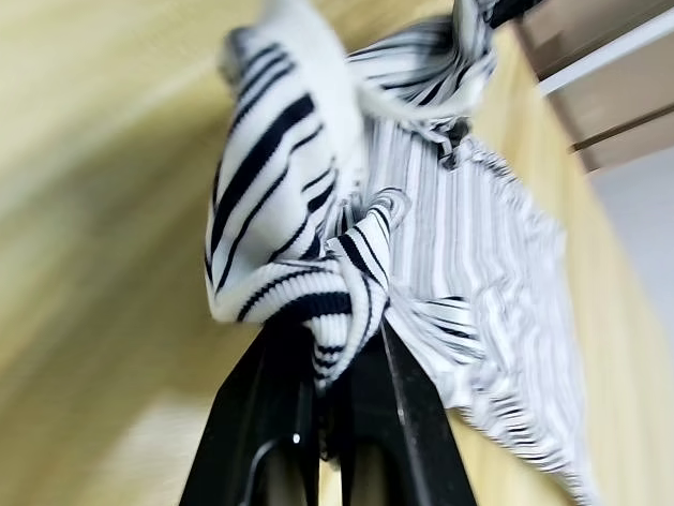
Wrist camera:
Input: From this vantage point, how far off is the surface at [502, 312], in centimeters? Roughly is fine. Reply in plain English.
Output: Its depth is about 26 centimeters.
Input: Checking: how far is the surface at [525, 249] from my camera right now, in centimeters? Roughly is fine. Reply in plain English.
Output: Its depth is about 35 centimeters.
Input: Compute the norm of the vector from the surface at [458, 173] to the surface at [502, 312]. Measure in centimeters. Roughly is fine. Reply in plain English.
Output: My estimate is 13 centimeters.
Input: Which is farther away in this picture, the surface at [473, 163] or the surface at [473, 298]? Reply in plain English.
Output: It's the surface at [473, 163].
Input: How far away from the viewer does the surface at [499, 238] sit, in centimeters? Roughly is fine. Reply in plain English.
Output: Approximately 31 centimeters.
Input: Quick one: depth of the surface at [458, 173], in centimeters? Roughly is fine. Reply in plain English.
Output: I'd say 29 centimeters.
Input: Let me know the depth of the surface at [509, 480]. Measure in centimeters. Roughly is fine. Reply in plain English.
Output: 21 centimeters, roughly.
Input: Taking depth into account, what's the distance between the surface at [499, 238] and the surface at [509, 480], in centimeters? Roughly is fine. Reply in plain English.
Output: About 20 centimeters.
